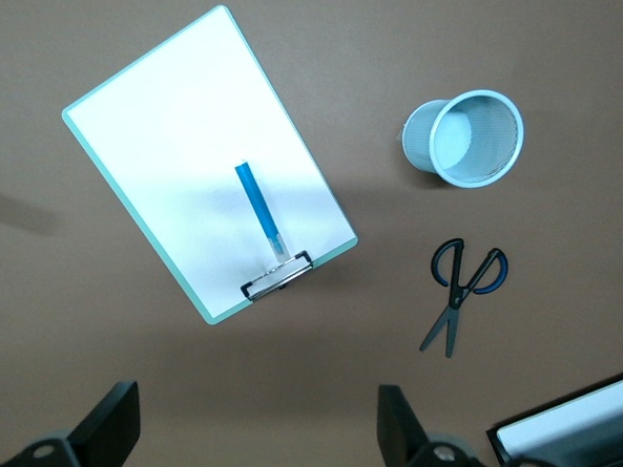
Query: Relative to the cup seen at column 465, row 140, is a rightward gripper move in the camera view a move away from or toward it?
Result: toward
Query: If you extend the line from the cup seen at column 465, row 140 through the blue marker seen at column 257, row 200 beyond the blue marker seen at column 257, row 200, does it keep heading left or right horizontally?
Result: left
